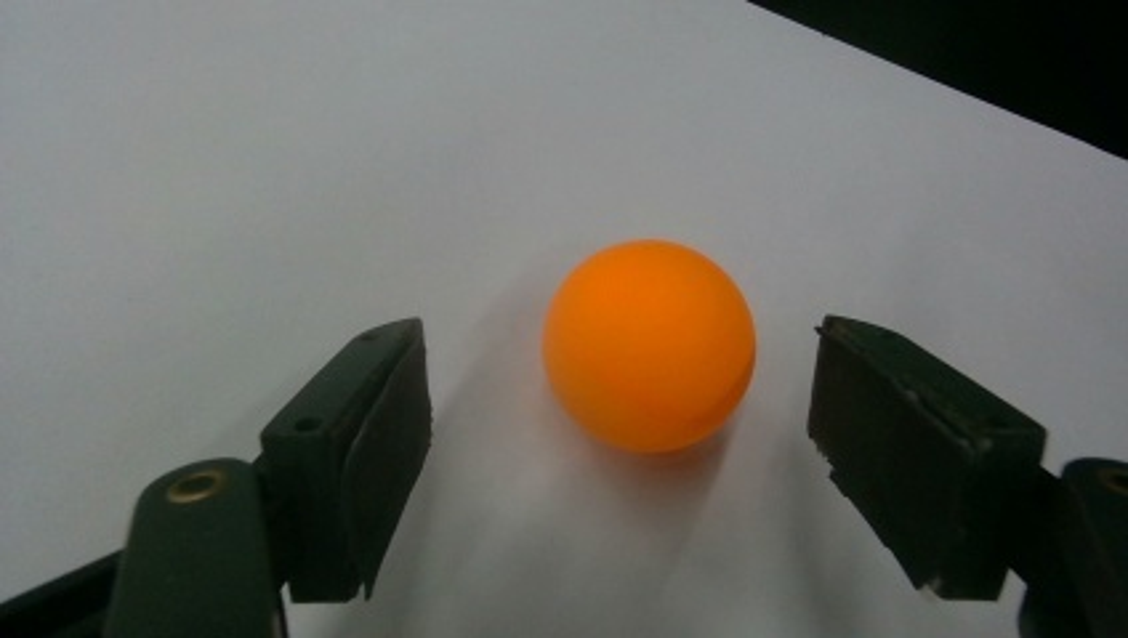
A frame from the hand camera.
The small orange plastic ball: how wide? 3.7 cm
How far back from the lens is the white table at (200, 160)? 14.8 cm
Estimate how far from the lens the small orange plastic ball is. 9.6 cm
